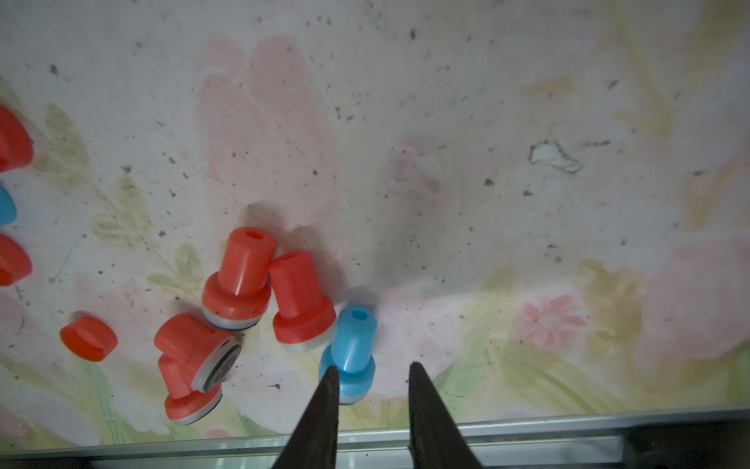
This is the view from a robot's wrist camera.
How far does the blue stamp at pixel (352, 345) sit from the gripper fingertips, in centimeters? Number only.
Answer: 1.9
